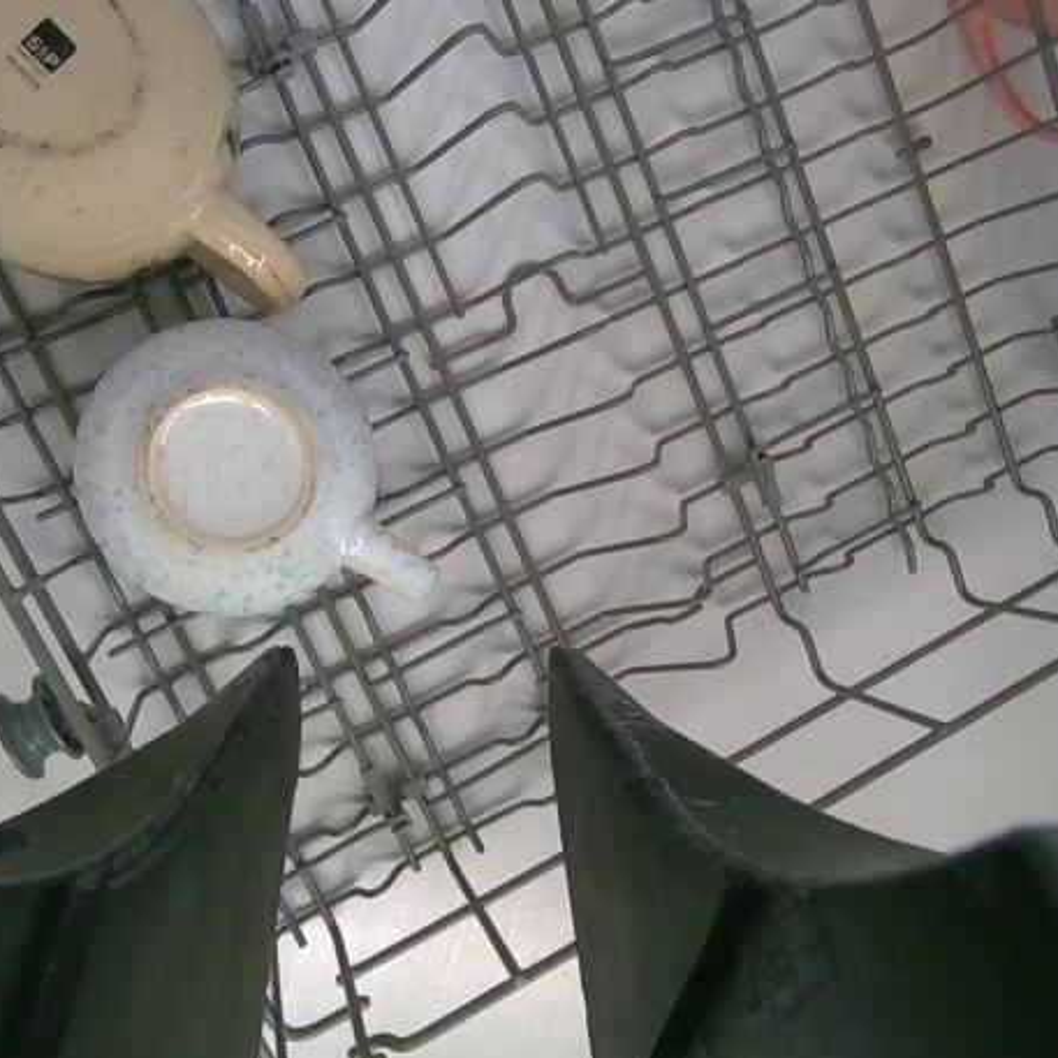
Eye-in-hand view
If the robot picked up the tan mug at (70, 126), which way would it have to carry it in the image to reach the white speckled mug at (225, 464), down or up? down
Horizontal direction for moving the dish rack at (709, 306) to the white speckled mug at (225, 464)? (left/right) left
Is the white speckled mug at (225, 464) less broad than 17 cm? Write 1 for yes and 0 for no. 1
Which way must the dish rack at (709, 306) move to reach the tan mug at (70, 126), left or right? left
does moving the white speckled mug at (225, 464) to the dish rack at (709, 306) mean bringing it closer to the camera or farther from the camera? farther
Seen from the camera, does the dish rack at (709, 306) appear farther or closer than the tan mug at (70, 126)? farther
